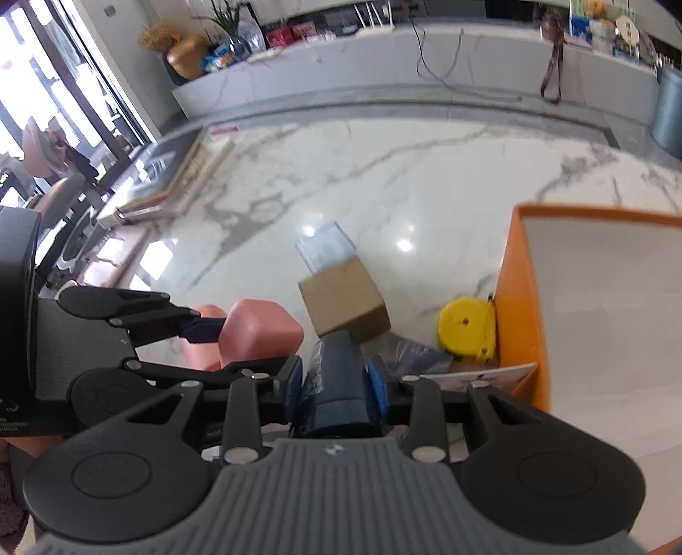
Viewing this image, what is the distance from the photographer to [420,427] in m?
0.067

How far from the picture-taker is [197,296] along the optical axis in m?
0.369

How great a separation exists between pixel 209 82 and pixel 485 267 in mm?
2305

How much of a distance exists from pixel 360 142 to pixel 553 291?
0.353 meters

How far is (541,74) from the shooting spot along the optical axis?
1.011m

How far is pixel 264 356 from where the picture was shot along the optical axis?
7.30 inches

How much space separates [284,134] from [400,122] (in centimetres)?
21.5

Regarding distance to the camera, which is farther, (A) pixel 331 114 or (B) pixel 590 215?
(A) pixel 331 114

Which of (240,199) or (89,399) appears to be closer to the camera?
(89,399)

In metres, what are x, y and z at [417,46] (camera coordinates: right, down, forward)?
(0.388, -1.158, 1.177)

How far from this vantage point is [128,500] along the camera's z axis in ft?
0.121

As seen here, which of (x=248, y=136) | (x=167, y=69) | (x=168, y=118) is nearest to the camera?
(x=248, y=136)

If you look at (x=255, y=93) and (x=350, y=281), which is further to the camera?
(x=255, y=93)

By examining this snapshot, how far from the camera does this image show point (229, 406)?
0.075 metres

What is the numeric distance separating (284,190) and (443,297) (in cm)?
27.4

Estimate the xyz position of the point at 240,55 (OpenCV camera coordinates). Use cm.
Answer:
(-61.9, -150.2, 159.8)

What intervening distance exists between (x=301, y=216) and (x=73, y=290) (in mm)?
289

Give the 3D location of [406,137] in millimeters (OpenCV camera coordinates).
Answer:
(104, -225, 434)

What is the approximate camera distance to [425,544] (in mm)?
34

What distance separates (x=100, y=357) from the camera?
11.9cm

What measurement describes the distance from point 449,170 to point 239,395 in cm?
38.0

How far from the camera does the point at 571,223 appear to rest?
16.8 centimetres

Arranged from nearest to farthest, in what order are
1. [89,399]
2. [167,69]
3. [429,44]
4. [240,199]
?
[89,399] → [240,199] → [429,44] → [167,69]
